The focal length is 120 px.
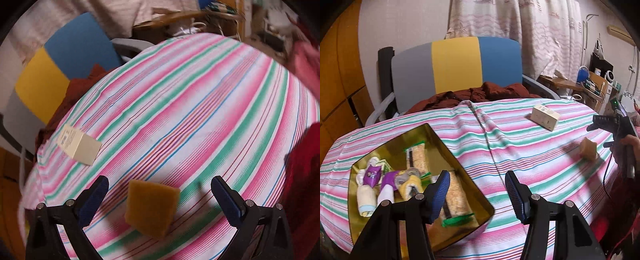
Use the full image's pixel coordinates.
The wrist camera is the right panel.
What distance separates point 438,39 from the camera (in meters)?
0.82

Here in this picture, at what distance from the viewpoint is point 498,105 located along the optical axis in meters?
0.48

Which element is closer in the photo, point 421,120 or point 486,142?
point 486,142

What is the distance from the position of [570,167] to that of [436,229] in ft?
1.09

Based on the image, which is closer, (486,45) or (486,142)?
(486,142)

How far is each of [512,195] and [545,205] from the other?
0.03 meters

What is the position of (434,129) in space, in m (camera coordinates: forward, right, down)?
(0.369, -0.132, -0.030)

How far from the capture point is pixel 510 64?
2.888ft

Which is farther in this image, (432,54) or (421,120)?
(432,54)

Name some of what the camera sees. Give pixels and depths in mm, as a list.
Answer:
- gold tin (445, 158): 282 mm

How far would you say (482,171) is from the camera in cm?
24.5

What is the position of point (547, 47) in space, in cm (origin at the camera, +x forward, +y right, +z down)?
(79.0, 68.4, -89.5)

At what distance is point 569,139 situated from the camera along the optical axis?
0.33m

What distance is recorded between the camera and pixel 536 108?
0.37 metres

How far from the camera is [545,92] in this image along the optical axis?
0.72 metres

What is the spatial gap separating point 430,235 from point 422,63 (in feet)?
3.42

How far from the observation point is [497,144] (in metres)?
0.31

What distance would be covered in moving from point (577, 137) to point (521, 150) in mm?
256
